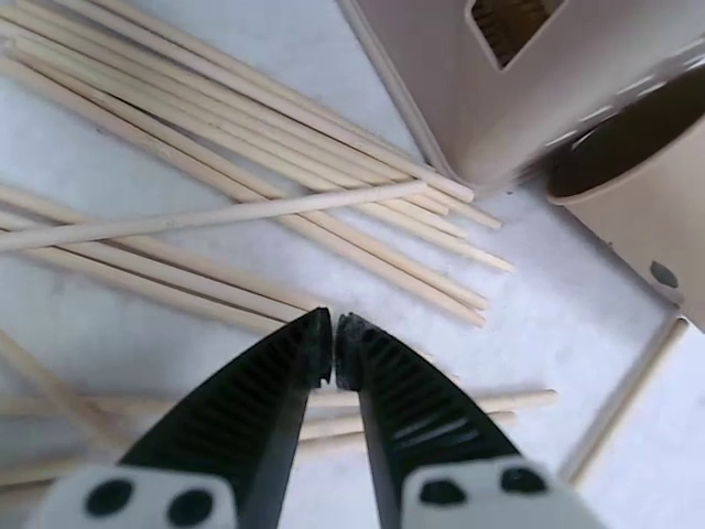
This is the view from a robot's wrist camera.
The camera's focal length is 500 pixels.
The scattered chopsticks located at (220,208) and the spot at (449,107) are 0.090m apart.
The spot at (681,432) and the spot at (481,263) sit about 0.109m from each other.
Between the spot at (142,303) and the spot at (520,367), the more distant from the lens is the spot at (520,367).
